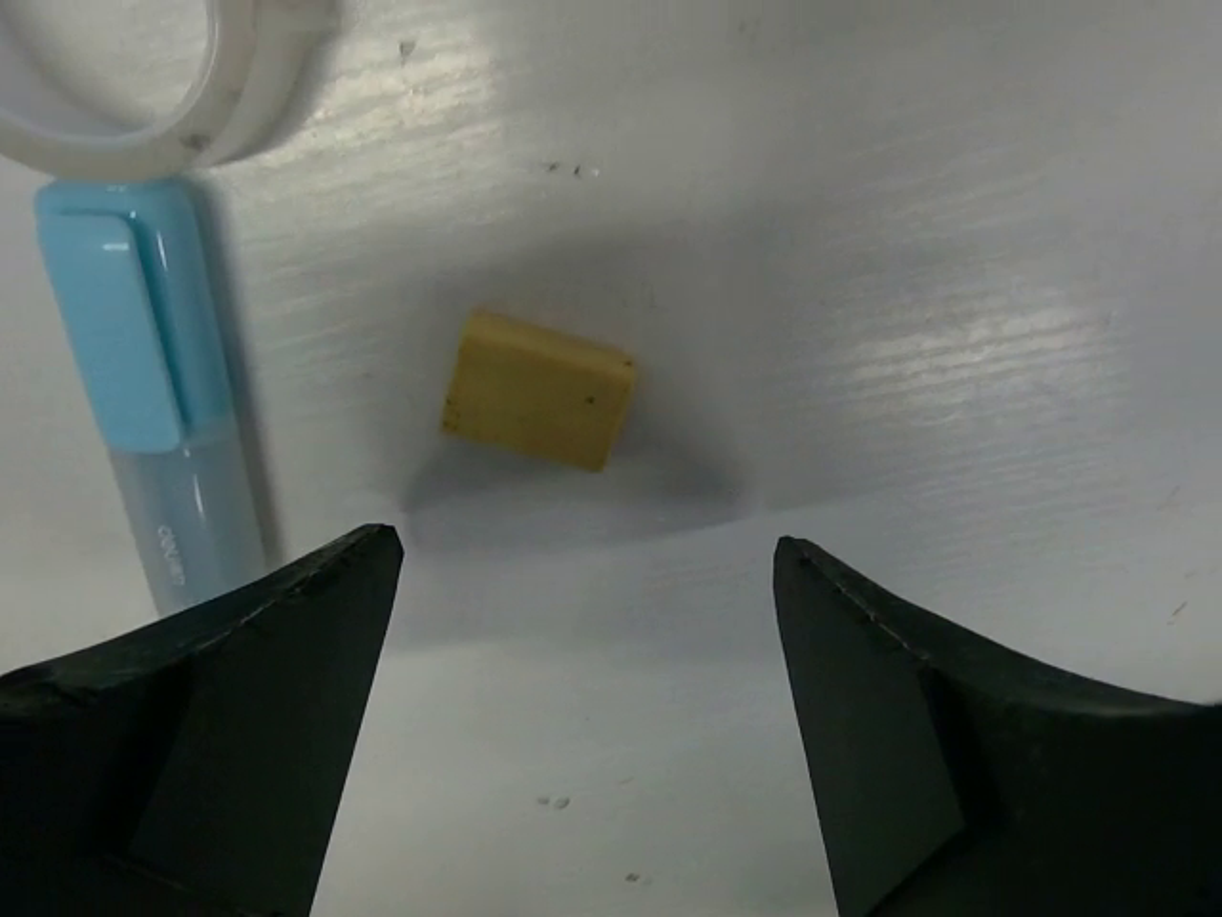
Question: Determine the distance from the blue pen at <125, 262> to the tan eraser block at <541, 392>. Measure in millimeters. Roughly is fine. Reply in plain English.
Answer: Just about 70 mm.

Question: I'm about to grab the tan eraser block. How wide is it? Measure in millimeters. Roughly is fine. Reply in plain English.
Answer: roughly 32 mm

Question: the tan eraser block or the small tape roll nearer to camera
Reply in plain English.
Answer: The small tape roll is the nearer one.

Question: Need depth of the blue pen from the camera. Measure in millimeters. Roughly is fine. Reply in plain English.
Answer: The blue pen sits about 118 mm away.

